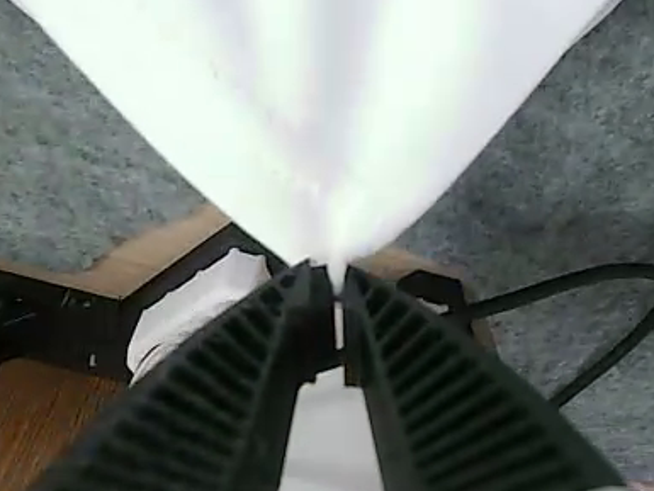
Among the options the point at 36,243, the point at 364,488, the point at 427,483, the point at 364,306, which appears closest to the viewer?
the point at 427,483

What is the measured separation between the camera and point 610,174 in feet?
0.59

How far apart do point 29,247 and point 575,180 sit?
0.16 meters

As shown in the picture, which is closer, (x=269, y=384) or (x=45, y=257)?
(x=269, y=384)

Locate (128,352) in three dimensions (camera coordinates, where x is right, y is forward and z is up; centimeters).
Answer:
(-6.3, 25.7, -3.4)

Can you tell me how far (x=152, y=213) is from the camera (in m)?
0.22

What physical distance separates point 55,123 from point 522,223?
12.1 cm

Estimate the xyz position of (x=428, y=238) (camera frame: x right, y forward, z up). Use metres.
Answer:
(0.027, 0.207, 0.002)

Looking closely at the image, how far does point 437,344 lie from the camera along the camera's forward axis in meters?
0.11

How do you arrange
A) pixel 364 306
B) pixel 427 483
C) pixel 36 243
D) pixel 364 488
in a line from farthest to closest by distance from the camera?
pixel 36 243 > pixel 364 488 > pixel 364 306 > pixel 427 483

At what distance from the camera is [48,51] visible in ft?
0.60

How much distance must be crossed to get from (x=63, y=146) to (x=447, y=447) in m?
0.15

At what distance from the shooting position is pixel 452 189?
0.634ft

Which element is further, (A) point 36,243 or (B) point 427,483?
(A) point 36,243

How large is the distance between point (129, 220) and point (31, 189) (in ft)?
0.09

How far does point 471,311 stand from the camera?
0.22 m

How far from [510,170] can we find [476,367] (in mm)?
93

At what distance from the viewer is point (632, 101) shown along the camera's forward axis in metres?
0.17

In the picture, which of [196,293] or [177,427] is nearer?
[177,427]

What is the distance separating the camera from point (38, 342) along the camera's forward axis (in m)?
0.26

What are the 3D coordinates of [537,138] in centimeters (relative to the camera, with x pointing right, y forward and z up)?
(5.0, 17.7, 2.5)

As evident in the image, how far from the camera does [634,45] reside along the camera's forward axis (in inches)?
6.14
